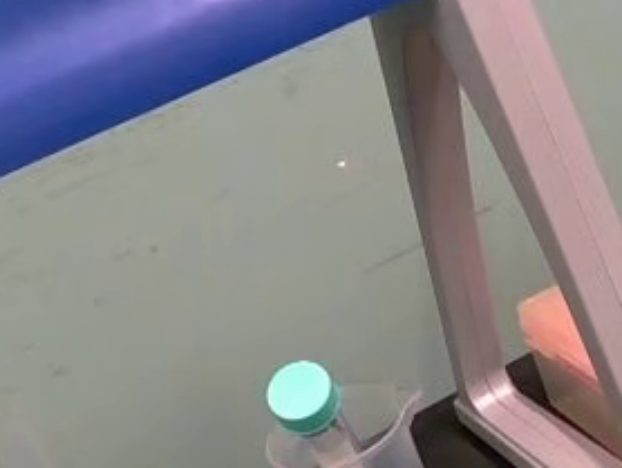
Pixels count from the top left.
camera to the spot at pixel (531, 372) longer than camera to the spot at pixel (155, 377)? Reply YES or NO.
NO
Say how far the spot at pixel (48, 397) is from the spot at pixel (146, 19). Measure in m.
That's roughly 0.500 m.
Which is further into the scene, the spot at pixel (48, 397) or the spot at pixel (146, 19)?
The spot at pixel (48, 397) is further away.
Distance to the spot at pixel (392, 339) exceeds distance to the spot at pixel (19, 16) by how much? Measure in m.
About 0.506 m.
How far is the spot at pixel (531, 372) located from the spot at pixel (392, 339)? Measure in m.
I'd say 0.344 m.
